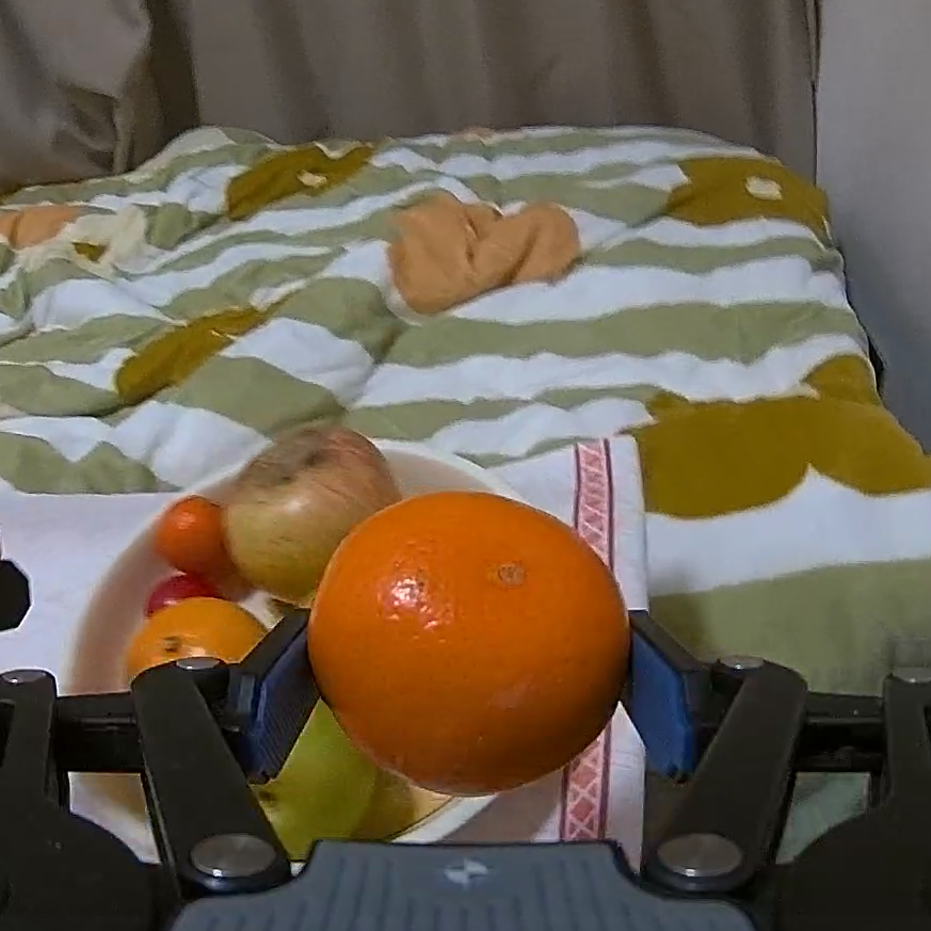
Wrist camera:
Query: Not the pixel distance, the real one: how far is the bed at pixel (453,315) from the orange at pixel (469,640)? A rough figure will do. Say it as you would aloud.
Result: twenty-nine inches
Query: 1 inch of clearance, enough for the orange?
Result: no
Query: Could you figure out which of the orange and the bowl is farther away?
Result: the bowl
